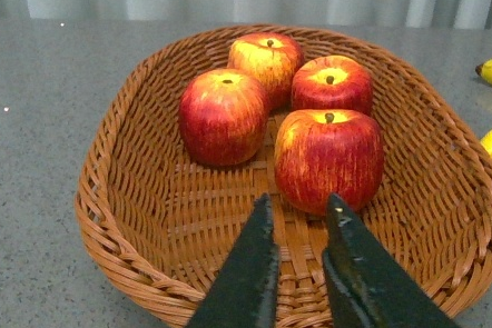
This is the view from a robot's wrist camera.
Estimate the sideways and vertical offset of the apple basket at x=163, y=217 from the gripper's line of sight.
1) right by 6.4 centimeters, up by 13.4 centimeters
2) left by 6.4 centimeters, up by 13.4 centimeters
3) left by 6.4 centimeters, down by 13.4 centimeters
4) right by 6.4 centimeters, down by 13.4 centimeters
3
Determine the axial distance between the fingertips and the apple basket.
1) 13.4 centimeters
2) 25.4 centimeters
1
